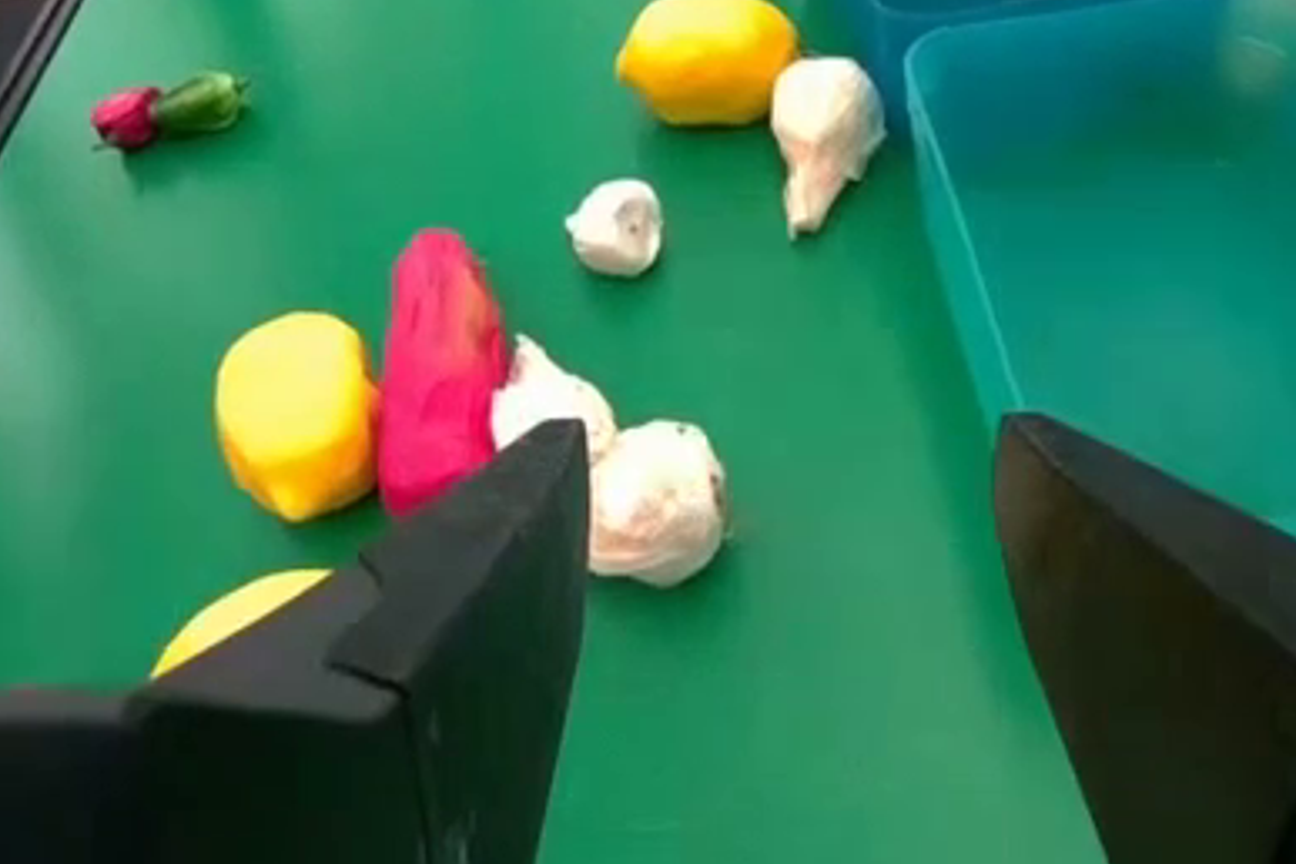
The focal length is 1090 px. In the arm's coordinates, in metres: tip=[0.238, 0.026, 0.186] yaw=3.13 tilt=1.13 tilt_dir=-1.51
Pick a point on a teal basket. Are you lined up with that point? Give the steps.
Teal basket: at (1254, 323)
Spot straight below the gripper: below the image
Offset right in the image: about 0.141 m
Offset up in the image: about 0.163 m
Image right, in the arm's axes = (cos(yaw), sin(yaw)) = (cos(3.13), sin(3.13)) = (-1.000, 0.012)
Image up, in the arm's axes = (-sin(yaw), cos(yaw)) = (-0.012, -1.000)
Move = offset right * image right + offset up * image up = 0.141 * (-1.000, 0.012) + 0.163 * (-0.012, -1.000) = (-0.143, -0.161) m
New position = tip + move = (0.238, 0.026) + (-0.143, -0.161) = (0.095, -0.135) m
Distance to move = sqrt((-0.143)^2 + (-0.161)^2) = 0.215 m
Lined up (within 0.02 m)? 0.215 >= 0.02, so no
